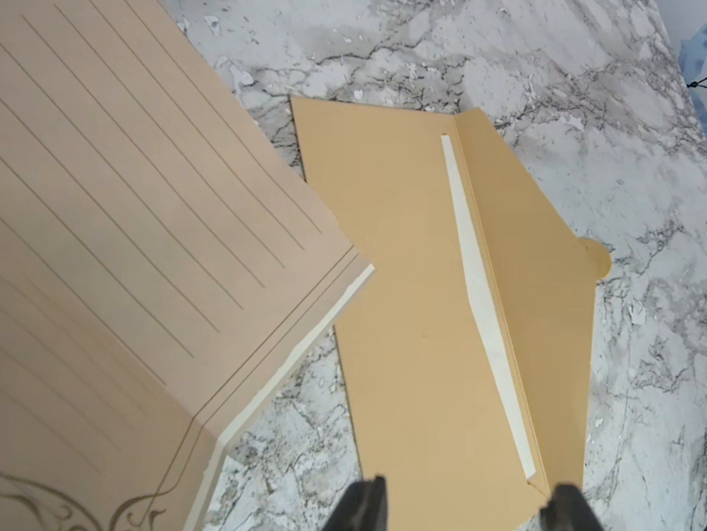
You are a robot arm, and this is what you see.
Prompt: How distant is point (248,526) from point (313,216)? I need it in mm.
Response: 119

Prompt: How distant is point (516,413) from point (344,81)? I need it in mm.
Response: 198

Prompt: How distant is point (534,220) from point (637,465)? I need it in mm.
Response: 186

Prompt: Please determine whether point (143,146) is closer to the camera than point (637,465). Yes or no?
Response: yes

